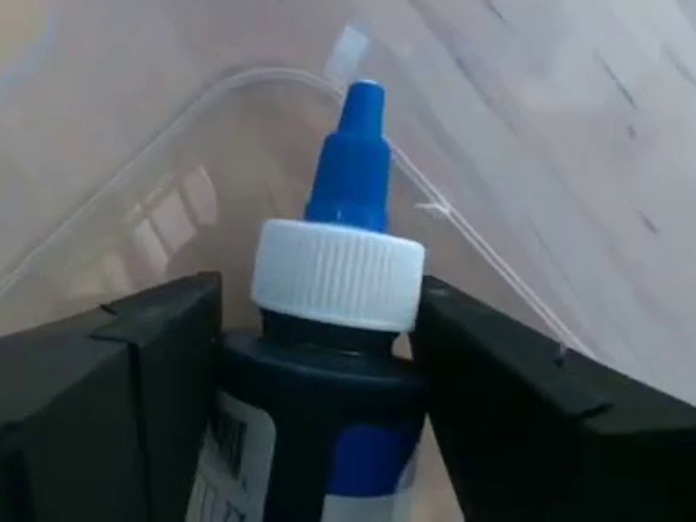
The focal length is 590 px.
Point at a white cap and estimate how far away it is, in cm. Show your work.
Pixel: (338, 274)
Opposite edges: (256, 261), (419, 288)
Size in the image = sqrt((419 - 256)^2 + (288 - 261)^2) = 165 px
Actual size: about 2.5 cm
Distance from the camera = focal length * actual size / size in the image = 590 * 2.5 / 165 = 8.9 cm
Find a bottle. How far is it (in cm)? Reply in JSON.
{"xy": [318, 415], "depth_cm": 7.9}
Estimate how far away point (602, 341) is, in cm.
11.9
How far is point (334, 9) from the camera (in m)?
0.121
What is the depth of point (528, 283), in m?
0.119
